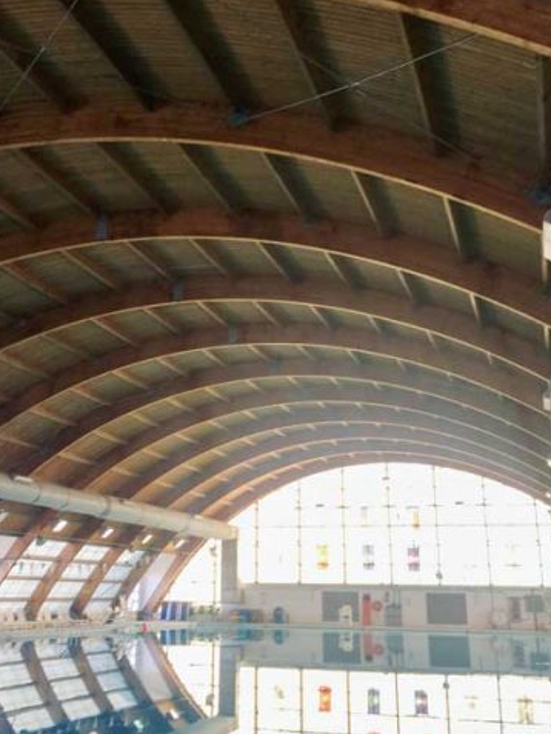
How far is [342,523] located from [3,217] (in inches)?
1834

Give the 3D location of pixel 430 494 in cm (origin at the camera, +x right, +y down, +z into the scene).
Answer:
(1131, 933, 6411)

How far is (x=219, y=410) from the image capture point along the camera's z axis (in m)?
43.7

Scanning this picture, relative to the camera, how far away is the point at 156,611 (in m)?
62.3

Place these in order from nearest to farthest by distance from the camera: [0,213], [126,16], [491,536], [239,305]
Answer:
1. [126,16]
2. [0,213]
3. [239,305]
4. [491,536]

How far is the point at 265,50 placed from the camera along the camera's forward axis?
1502 cm

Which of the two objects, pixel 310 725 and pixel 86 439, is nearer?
pixel 310 725

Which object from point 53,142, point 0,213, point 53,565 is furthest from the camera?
point 53,565

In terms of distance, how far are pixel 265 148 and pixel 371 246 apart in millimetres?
5294

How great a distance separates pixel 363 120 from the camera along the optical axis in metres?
16.7

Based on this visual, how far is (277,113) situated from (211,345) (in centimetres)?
1680

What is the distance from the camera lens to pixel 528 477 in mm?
50784

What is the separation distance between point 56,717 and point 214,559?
161 ft

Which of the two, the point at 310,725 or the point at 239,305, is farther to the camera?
the point at 239,305

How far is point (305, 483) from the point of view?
6622 cm

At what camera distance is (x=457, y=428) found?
45.4 metres

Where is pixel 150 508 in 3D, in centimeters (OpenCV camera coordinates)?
(-703, 791, 4842)

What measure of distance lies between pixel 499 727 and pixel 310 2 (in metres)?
16.1

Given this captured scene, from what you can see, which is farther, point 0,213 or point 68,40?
point 0,213

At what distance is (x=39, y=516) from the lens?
44.5m

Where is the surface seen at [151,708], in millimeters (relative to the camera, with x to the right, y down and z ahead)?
(-2897, 7953, 20393)

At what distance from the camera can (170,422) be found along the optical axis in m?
44.5

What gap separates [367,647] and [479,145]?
1468 inches
